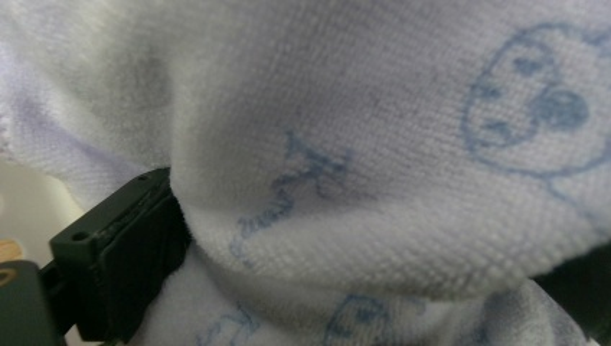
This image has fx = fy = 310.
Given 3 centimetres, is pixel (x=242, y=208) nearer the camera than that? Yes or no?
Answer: No
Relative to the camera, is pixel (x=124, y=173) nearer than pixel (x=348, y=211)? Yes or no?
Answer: No
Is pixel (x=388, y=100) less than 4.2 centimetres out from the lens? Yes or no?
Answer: No
